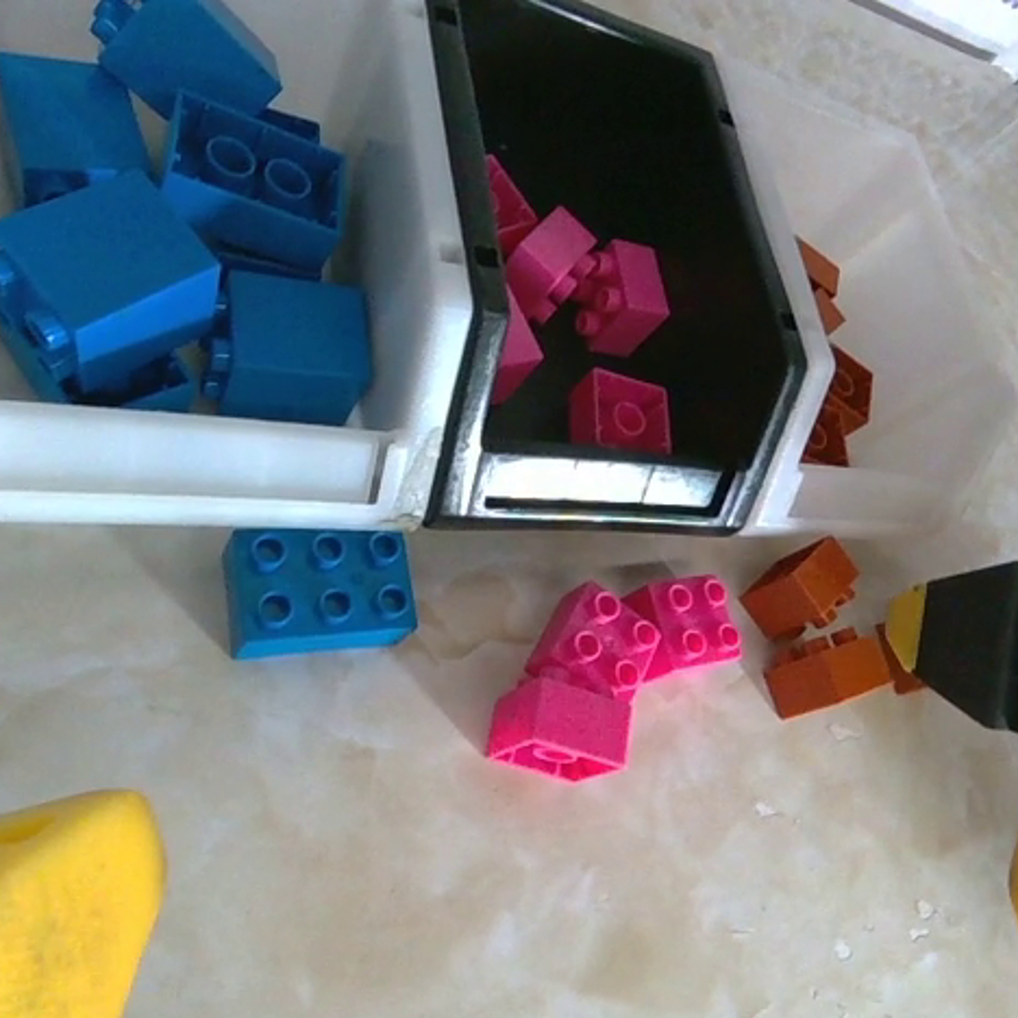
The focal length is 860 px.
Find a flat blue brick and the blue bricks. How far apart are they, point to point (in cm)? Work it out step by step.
Flat blue brick: at (323, 590), depth ≈ 23.4 cm
Blue bricks: at (107, 270), depth ≈ 19.8 cm
Difference across the image ≈ 8.7 cm
Depth difference = 23.4 - 19.8 = 3.6 cm
Total distance = √(difference across the image² + depth difference²) = √(8.7² + 3.6²) = 9.4 cm
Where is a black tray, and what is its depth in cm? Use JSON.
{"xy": [616, 131], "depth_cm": 34.3}
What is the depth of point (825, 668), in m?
0.31
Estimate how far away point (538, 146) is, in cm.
34.4
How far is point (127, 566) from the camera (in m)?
0.23
